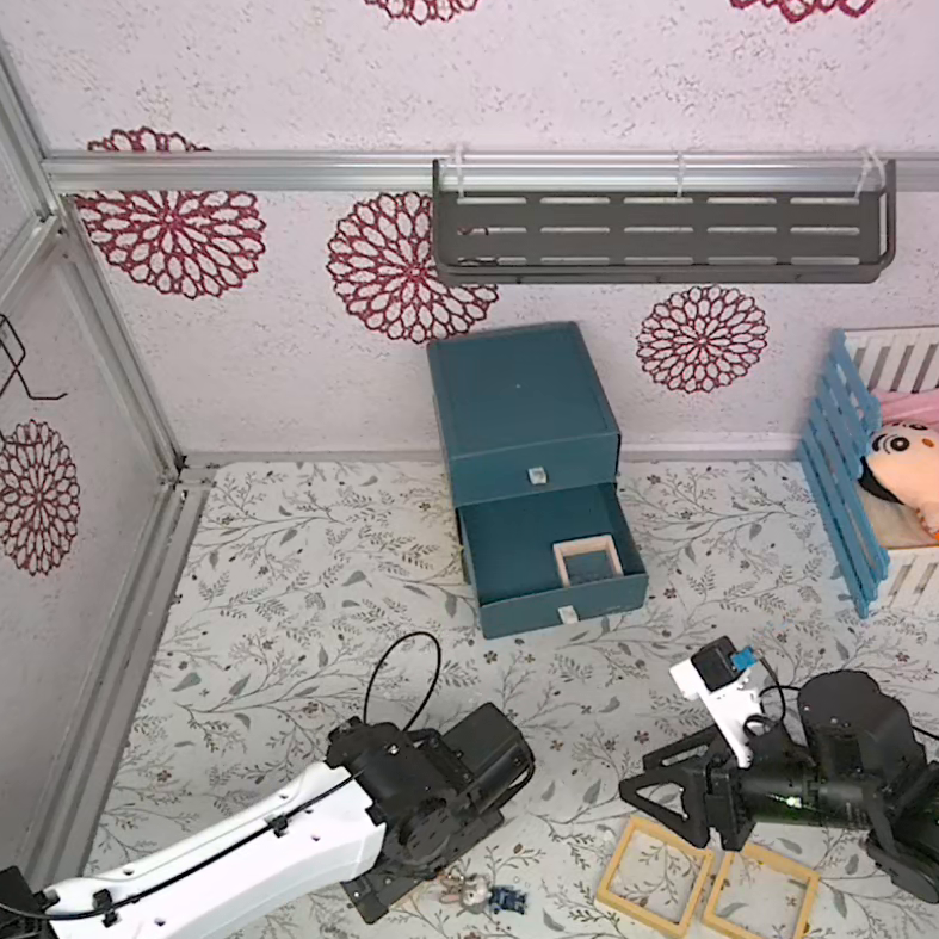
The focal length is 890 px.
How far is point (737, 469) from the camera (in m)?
1.232
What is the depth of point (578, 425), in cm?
95.8
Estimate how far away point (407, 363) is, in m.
1.163
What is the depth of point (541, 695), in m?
1.004
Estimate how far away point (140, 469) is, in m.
1.241
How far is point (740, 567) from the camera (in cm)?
112.4
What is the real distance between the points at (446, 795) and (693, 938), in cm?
38.9
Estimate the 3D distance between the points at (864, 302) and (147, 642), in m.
0.981
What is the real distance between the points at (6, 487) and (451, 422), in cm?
46.4
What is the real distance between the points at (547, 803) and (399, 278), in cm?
63.6
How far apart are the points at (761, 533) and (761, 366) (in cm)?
22.7
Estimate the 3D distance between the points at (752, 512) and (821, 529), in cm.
9.1
